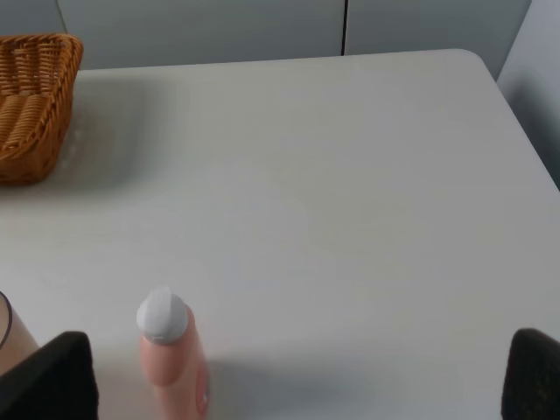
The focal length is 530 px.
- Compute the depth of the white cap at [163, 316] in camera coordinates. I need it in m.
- approx. 0.302m
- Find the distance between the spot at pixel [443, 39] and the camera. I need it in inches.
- approx. 30.9in
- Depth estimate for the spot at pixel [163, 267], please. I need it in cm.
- approx. 45.4cm
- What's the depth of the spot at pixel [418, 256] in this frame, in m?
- approx. 0.457m
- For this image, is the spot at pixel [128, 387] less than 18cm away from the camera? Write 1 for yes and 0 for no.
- 0
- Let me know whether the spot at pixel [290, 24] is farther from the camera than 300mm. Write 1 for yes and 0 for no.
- 1
